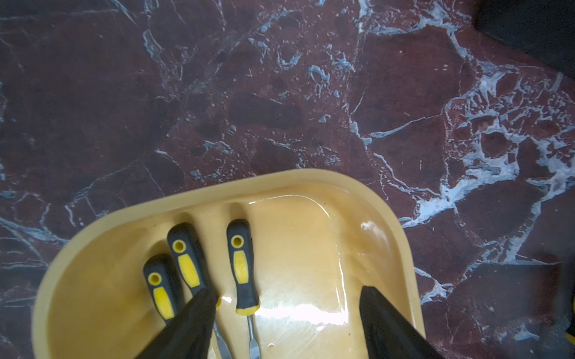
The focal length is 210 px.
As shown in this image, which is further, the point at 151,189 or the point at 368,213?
the point at 151,189

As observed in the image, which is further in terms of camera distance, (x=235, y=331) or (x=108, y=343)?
(x=235, y=331)

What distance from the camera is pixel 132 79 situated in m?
0.142

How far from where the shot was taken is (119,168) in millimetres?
144

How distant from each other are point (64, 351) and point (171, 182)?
0.297ft

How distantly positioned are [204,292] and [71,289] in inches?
2.40

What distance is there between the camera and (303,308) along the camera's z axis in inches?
6.22

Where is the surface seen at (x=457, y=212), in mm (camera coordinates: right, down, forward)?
(139, 25, 170)

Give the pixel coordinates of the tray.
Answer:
(311,180)

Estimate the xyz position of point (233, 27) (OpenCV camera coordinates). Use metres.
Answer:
(-0.038, -0.101, 0.146)

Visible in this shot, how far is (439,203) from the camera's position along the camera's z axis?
16.8cm

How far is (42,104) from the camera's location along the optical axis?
5.42 inches

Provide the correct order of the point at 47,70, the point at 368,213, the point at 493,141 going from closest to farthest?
the point at 368,213 < the point at 47,70 < the point at 493,141

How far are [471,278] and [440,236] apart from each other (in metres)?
0.046

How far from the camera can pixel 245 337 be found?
0.510ft

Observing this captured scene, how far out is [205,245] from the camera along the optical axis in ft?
0.491

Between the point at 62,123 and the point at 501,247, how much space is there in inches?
13.66

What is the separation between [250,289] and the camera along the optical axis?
14.2 cm
